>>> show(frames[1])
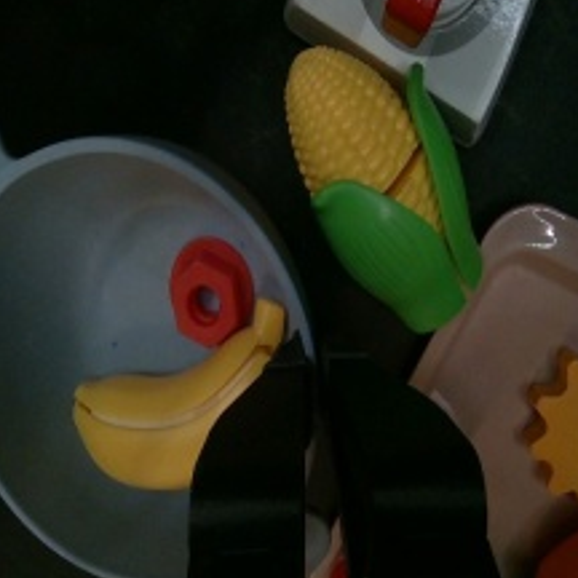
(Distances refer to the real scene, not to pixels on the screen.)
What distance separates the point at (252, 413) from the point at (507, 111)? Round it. Approx. 0.12 m
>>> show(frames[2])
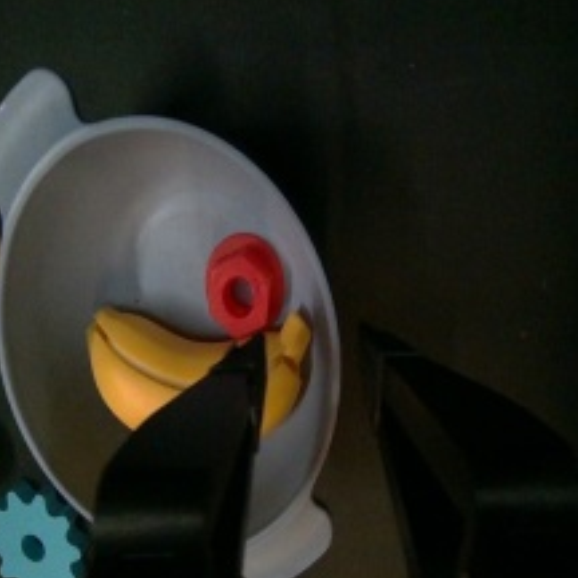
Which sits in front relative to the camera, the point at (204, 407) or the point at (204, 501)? The point at (204, 501)
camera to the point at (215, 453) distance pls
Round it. Approx. 0.08 m
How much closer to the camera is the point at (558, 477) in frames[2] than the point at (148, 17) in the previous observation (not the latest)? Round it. 0.09 m
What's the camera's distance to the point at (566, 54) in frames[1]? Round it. Approx. 0.14 m
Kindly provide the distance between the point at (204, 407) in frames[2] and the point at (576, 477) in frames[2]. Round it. Approx. 0.07 m
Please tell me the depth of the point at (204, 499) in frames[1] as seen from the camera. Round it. Approx. 0.07 m
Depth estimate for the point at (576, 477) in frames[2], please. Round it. Approx. 0.07 m
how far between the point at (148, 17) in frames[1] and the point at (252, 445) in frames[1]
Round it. Approx. 0.14 m
